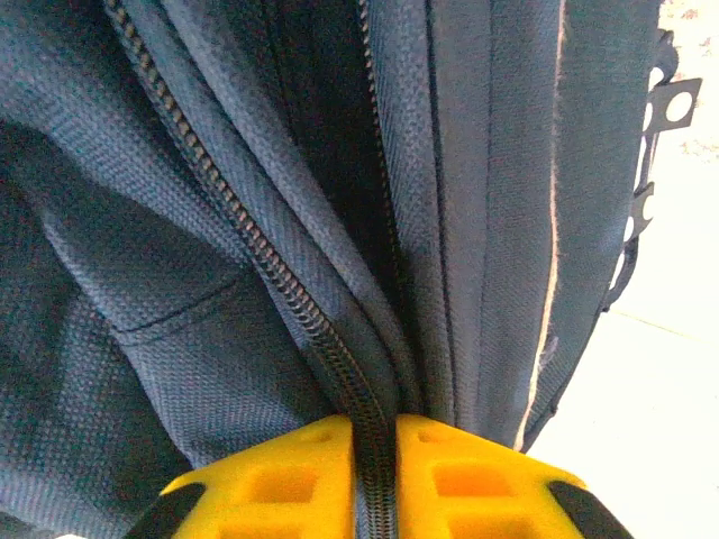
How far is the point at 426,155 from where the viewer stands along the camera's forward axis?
75 millimetres

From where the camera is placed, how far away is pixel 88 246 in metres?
0.07

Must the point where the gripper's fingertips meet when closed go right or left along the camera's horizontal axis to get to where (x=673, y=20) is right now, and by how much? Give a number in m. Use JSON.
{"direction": "right", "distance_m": 0.273}

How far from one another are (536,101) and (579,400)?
733 mm

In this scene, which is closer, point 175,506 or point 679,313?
point 175,506

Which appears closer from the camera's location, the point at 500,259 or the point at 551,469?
the point at 551,469

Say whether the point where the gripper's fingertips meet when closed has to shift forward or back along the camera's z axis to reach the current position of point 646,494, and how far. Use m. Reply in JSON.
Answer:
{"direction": "forward", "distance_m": 0.518}

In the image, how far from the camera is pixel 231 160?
67 millimetres

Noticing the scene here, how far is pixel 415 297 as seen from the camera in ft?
0.28

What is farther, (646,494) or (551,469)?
(646,494)

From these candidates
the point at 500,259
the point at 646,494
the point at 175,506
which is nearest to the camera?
the point at 175,506

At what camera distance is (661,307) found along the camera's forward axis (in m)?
0.70

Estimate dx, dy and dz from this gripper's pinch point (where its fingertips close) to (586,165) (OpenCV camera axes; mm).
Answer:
(77, -72, 61)

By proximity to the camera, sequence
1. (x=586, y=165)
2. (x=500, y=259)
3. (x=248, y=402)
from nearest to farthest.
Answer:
(x=248, y=402) < (x=500, y=259) < (x=586, y=165)

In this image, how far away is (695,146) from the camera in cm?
46.5

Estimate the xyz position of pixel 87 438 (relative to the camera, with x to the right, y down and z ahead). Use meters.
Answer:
(-0.053, 0.032, 0.083)

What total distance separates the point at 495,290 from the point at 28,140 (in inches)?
3.93

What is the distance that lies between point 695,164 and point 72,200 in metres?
0.59

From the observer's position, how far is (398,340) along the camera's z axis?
85 mm

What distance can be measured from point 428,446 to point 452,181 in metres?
0.05

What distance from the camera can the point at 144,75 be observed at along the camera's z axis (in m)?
0.06

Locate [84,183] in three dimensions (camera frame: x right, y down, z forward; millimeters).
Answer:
(-45, -14, 69)

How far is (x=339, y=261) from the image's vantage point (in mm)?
75

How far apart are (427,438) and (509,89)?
76 mm

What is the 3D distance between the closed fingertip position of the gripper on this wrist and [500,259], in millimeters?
53

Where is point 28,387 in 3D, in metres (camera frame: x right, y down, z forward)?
(-0.059, 0.021, 0.077)

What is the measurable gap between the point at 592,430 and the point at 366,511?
721mm
